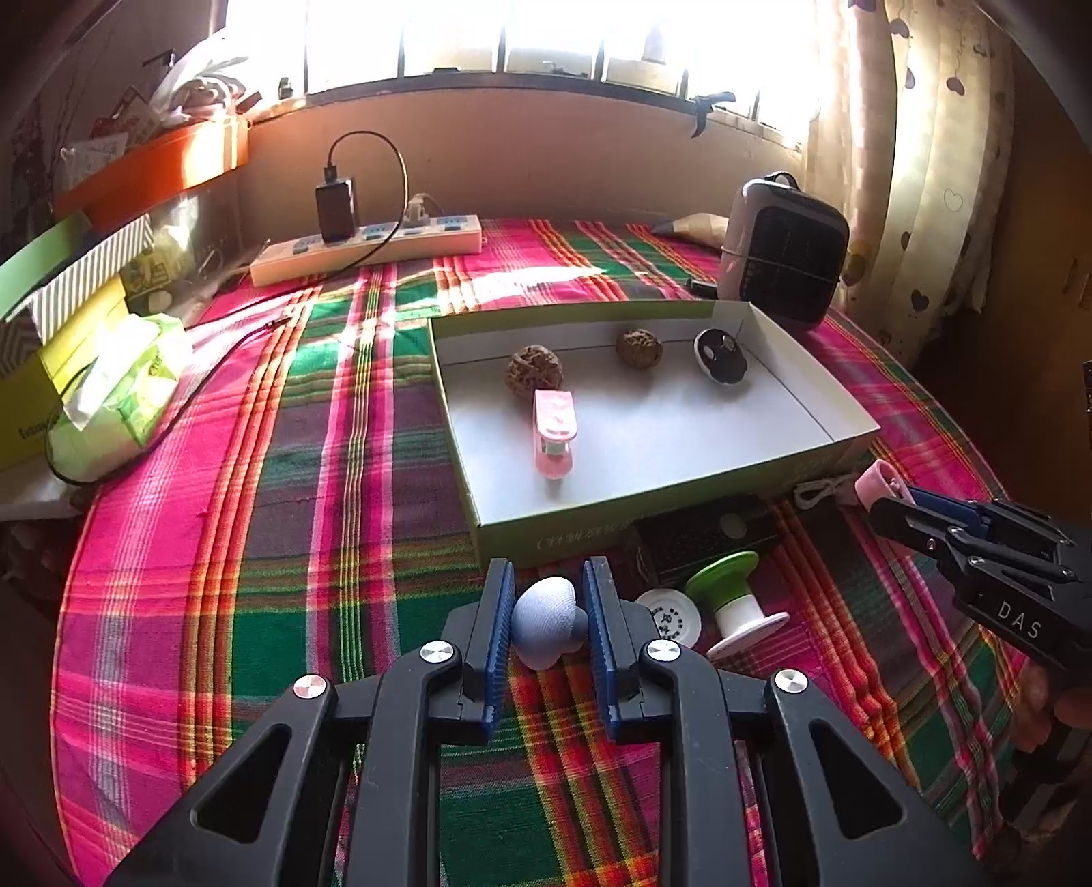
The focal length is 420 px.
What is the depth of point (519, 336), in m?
0.250
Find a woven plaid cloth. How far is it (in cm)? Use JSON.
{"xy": [293, 534], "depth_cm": 16.4}
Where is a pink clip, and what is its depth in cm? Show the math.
Position in the image: (555, 417)
Edges: (534, 434), (576, 434)
Apparent size = 576 − 534 = 42 px
Physical size ≈ 1.8 cm
Depth = focal length × physical size ÷ apparent size = 420 × 1.8 ÷ 42 = 18.0 cm
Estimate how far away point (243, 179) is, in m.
0.371
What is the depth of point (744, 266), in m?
0.301
